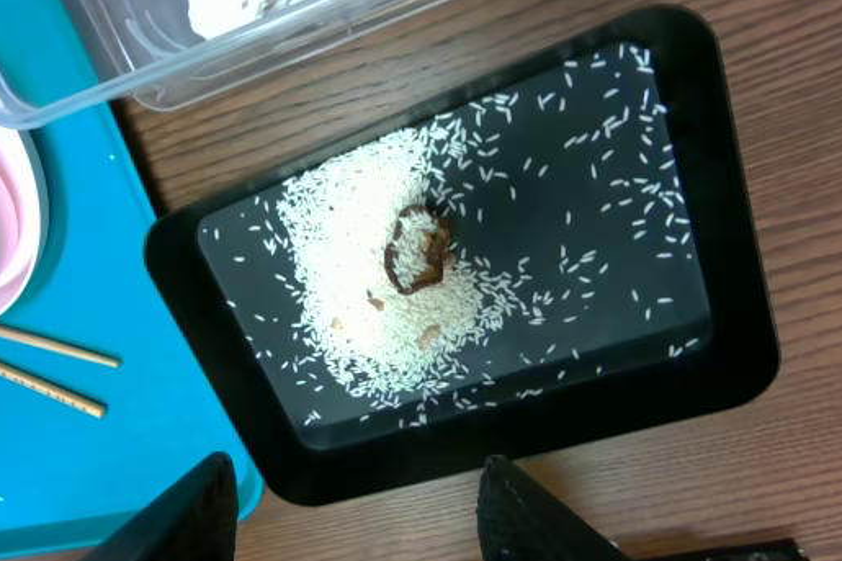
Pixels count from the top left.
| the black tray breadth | 19.1 cm |
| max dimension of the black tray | 27.3 cm |
